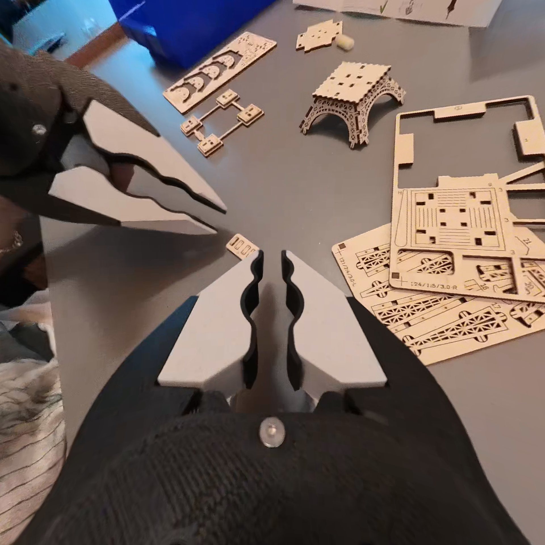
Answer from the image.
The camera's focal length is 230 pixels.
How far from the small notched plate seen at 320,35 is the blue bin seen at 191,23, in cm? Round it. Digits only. 20
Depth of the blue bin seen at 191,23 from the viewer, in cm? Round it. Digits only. 34
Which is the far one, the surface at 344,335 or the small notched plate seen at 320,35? small notched plate seen at 320,35
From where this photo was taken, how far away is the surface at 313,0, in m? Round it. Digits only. 0.32
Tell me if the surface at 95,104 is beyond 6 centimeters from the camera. yes
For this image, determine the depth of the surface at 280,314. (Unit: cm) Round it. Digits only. 16
